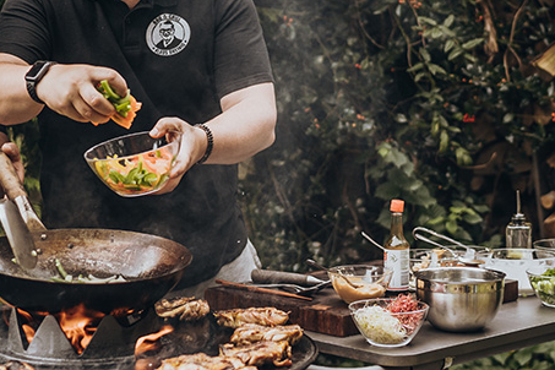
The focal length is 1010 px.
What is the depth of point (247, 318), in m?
2.51
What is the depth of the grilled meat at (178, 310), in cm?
256.4
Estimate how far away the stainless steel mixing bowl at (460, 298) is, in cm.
257.0
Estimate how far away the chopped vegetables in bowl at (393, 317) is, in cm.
240.8
